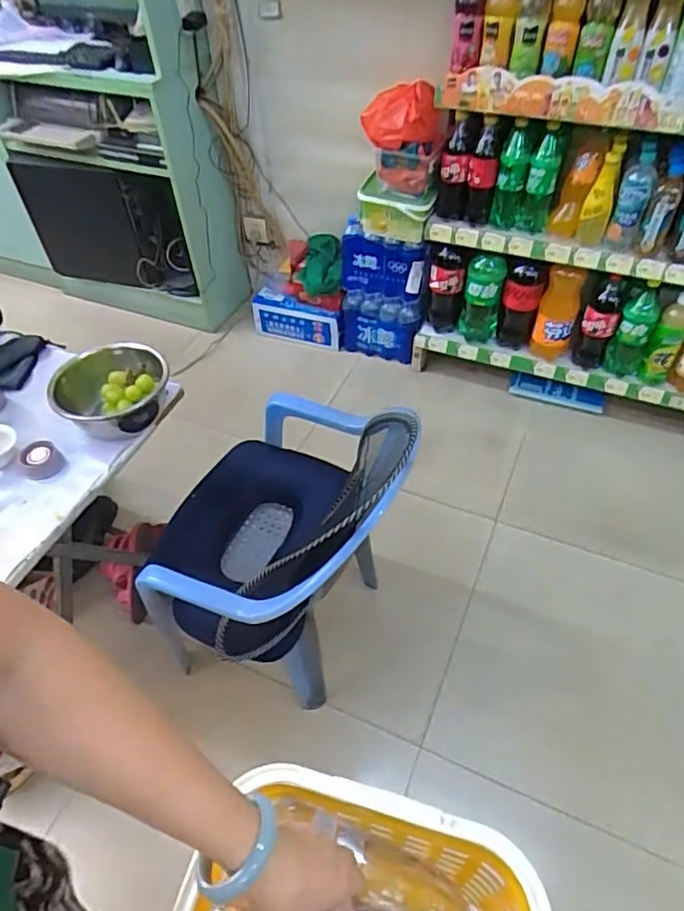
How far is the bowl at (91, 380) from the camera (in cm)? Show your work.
Edge pixels: (46, 390), (164, 390)
Real span ≈ 20.7 cm
Span in the image = 164 - 46 = 118 px
Focal length ≈ 580 px
Distance from the camera = focal length * real span / span in the image = 580 * 20.7 / 118 = 101.7 cm
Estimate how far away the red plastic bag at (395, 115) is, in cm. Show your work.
Edge pixels: (360, 115), (438, 115)
Real span ≈ 18.5 cm
Span in the image = 438 - 360 = 78 px
Distance from the camera = focal length * real span / span in the image = 580 * 18.5 / 78 = 137.6 cm
